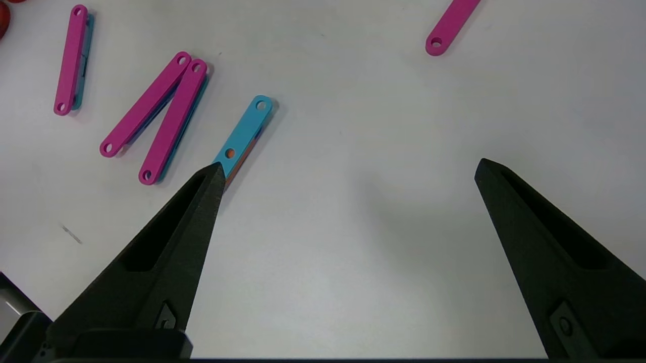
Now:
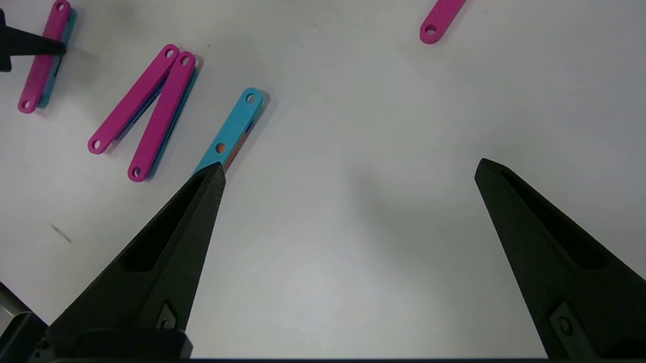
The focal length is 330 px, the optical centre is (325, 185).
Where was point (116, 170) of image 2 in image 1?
[127, 173]
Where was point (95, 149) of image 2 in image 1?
[106, 152]
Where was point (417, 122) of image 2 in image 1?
[422, 131]
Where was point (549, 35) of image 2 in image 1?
[551, 48]
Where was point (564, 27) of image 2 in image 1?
[566, 41]
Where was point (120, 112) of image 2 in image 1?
[132, 116]
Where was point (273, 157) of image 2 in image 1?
[281, 162]
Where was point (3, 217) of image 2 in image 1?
[16, 217]
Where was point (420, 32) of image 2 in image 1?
[426, 44]
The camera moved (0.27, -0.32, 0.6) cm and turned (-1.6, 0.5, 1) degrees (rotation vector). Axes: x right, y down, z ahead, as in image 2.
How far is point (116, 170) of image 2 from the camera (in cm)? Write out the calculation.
Match in image 1: (127, 173)
Lens distortion: small
Without the rotation = (127, 173) rotated by (1.6, -0.5, -1) degrees = (123, 167)
Shift in x = 123 - 116 = 7 px, too small to triangulate
Depth ≈ 31.4 cm
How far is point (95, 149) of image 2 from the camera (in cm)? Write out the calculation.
Match in image 1: (106, 152)
Lens distortion: small
Without the rotation = (106, 152) rotated by (1.6, -0.5, -1) degrees = (101, 146)
Shift in x = 101 - 95 = 6 px, too small to triangulate
Depth ≈ 31.0 cm
